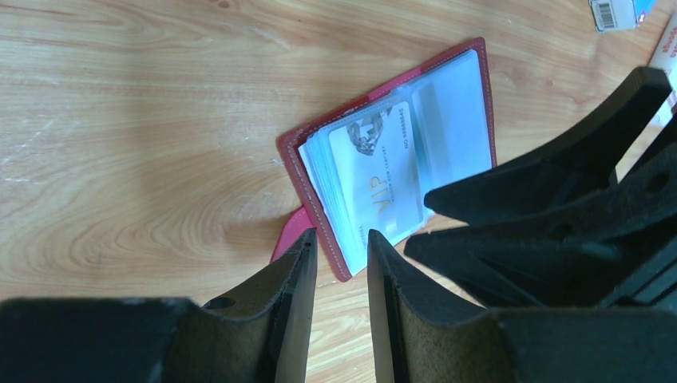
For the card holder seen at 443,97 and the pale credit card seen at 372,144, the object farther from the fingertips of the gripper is the card holder.
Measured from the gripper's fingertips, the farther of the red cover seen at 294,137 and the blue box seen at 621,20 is the blue box.
